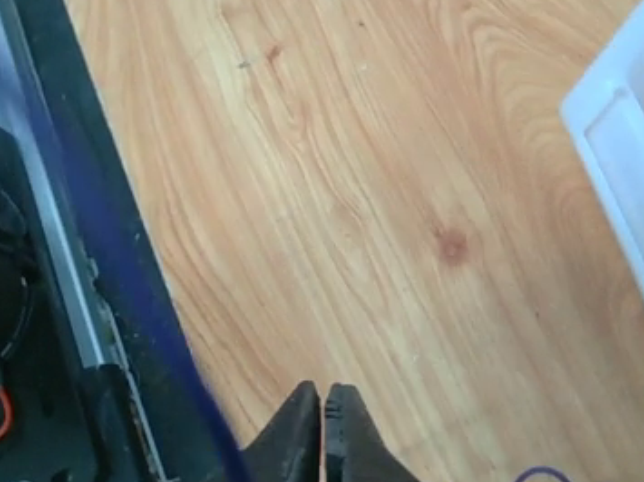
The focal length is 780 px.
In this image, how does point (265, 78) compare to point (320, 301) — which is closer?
point (320, 301)

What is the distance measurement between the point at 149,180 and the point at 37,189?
0.217 ft

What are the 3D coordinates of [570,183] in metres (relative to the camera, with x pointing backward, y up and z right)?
(-0.288, 0.021, 0.093)

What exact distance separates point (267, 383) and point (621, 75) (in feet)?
0.555

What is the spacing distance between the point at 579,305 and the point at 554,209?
3.8 cm

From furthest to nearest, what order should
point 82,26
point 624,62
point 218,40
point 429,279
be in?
point 82,26 → point 218,40 → point 429,279 → point 624,62

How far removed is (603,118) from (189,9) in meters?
0.224

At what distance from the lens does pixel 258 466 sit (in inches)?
3.84

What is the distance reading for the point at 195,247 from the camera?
34.2 cm

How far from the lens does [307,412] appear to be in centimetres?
12.2

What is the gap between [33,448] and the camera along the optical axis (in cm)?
32.6

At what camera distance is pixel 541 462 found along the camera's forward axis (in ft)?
0.838

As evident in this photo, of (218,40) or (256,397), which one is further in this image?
(218,40)

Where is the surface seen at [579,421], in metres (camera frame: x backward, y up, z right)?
(-0.256, -0.061, 0.087)

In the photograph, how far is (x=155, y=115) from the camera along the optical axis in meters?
0.378

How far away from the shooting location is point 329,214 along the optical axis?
0.322 metres

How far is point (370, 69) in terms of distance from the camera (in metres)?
0.340

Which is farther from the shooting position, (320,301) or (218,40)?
(218,40)

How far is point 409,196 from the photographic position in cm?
31.1

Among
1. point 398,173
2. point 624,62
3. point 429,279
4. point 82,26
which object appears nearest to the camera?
point 624,62

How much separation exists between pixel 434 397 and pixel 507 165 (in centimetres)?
9.4

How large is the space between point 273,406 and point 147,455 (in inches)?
2.82

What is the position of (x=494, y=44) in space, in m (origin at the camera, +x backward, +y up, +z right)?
(-0.322, 0.080, 0.071)
